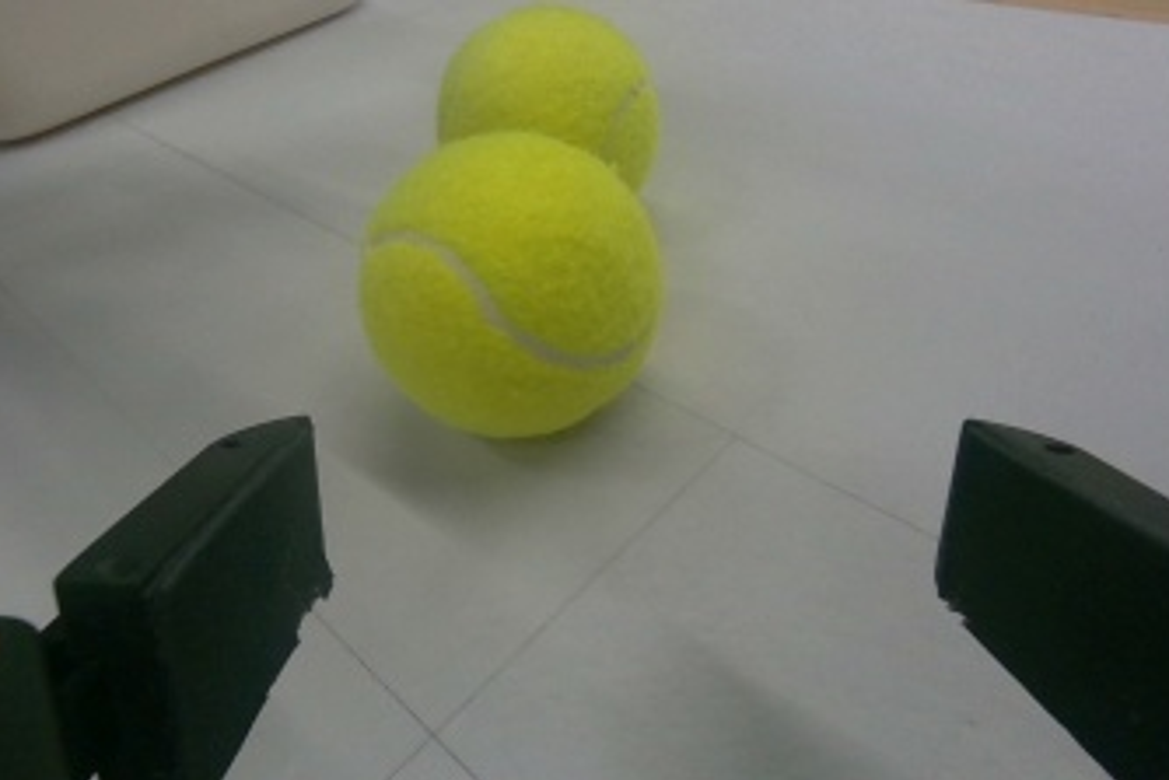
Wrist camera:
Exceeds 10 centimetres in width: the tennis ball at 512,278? No
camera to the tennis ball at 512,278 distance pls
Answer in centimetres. 14.0
